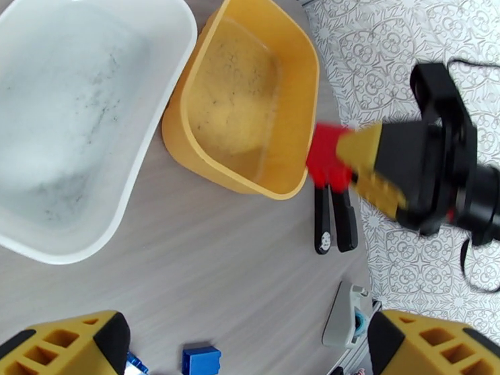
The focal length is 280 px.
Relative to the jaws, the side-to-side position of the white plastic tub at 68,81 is 155 mm left.
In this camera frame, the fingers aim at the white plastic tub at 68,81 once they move up.
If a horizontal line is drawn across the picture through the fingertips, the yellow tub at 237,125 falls above it.
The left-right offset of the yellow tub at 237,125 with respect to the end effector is 5 mm left.
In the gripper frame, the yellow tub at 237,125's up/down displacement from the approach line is 9 mm up.
